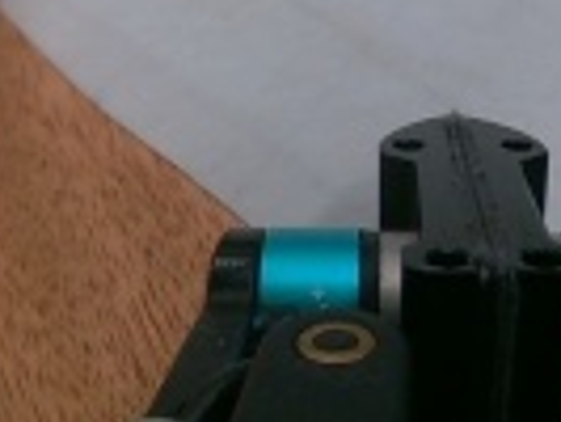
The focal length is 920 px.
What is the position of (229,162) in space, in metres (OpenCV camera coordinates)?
(-0.006, -0.006, 0.119)

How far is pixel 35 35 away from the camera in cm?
12.7

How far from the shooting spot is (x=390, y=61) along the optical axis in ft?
0.407

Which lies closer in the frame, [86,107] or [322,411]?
[322,411]

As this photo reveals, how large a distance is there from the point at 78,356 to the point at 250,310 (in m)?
0.026

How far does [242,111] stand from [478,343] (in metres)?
0.059

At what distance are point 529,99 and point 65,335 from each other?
2.61 inches

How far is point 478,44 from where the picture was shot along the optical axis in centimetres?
12.5

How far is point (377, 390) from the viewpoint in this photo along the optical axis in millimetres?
61

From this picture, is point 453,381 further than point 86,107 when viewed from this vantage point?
No

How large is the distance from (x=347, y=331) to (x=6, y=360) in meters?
0.045

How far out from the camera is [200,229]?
0.109 metres

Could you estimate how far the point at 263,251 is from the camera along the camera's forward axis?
0.081 m

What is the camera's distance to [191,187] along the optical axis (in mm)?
116

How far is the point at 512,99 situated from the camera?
0.121 metres

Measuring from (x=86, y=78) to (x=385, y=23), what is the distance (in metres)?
0.041

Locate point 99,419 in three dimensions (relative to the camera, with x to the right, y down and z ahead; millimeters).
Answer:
(-18, 21, 95)

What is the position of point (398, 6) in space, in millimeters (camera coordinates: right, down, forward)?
(17, -29, 127)

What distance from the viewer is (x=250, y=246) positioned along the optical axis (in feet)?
0.269
